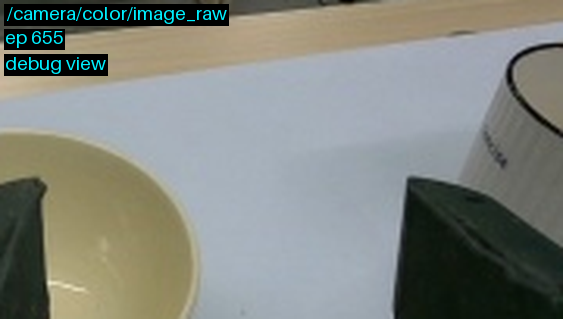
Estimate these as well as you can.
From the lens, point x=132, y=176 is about 23 cm away.
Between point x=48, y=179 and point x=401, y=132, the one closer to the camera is point x=48, y=179.
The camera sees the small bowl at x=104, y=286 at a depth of 25 cm.
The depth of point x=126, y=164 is 23 cm.
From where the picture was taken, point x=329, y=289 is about 30 cm away.
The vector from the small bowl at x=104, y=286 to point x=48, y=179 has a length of 5 cm.
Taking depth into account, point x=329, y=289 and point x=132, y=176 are 11 cm apart.
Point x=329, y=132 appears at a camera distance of 39 cm.
